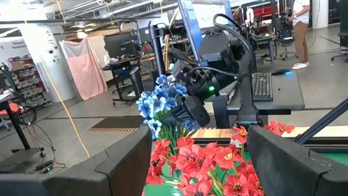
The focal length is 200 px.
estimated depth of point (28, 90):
531cm.
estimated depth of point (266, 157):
8cm.
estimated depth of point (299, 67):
388cm.
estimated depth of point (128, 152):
7cm.
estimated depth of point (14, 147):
331cm.
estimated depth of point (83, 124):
390cm.
